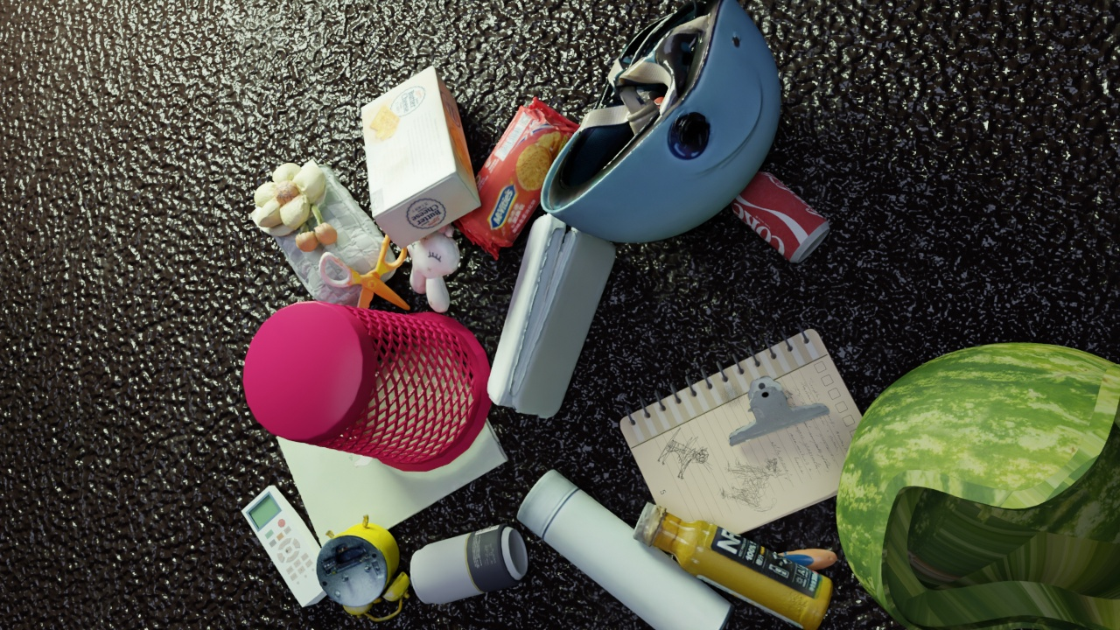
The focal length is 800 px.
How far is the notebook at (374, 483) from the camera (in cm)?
93.8
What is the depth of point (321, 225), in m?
0.876
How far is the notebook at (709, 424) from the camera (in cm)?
81.0
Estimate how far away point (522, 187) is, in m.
0.854
